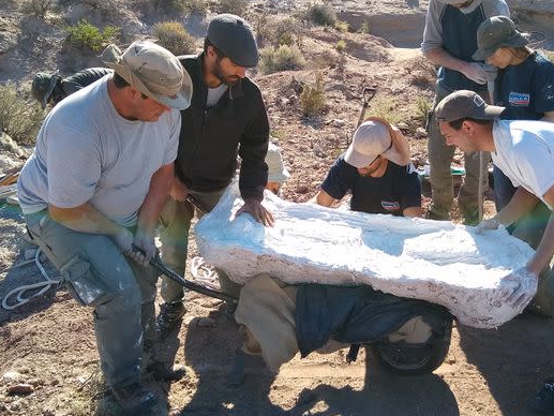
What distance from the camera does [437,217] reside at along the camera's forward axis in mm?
4740

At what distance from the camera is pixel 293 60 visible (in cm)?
1079

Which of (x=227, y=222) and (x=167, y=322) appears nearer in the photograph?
(x=227, y=222)

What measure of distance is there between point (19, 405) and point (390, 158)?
94.7 inches

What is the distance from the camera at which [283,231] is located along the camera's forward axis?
3309mm

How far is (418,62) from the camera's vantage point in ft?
33.5

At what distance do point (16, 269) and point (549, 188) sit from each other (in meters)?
3.79

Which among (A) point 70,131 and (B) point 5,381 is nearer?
(A) point 70,131

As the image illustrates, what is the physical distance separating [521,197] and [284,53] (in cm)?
809

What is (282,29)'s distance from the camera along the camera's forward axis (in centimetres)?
1260

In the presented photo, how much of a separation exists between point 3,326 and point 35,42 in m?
8.42

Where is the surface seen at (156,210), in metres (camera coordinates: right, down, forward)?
(-0.60, 0.01, 3.25)

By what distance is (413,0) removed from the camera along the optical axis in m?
15.5

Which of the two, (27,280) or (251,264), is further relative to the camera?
(27,280)

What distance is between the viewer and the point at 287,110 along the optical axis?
8.24m

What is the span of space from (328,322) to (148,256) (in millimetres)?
925

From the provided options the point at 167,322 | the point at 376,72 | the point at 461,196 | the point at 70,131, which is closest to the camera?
the point at 70,131

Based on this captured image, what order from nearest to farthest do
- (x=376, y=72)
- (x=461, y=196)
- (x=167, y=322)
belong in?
1. (x=167, y=322)
2. (x=461, y=196)
3. (x=376, y=72)

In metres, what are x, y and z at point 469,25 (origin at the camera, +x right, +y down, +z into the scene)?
(1.29, -1.22, 4.11)

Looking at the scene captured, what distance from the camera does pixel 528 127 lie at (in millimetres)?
2848

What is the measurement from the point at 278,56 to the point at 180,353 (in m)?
7.77

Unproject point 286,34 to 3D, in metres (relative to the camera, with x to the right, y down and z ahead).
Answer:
(0.19, -3.35, 12.17)

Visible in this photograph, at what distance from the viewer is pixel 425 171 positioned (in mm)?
5939
